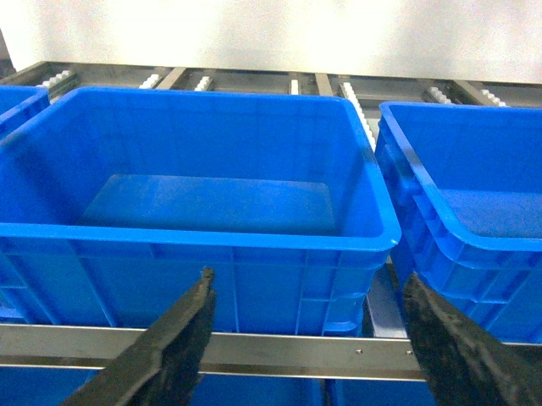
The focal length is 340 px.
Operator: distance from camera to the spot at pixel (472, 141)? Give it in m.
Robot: 0.56 m
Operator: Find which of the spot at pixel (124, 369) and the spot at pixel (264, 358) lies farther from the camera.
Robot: the spot at pixel (264, 358)
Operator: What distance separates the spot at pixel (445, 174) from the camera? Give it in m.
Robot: 0.60 m
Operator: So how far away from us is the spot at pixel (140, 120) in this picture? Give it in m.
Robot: 0.54 m
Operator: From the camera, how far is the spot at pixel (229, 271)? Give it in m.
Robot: 0.30 m
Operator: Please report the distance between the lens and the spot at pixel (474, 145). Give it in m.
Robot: 0.56 m
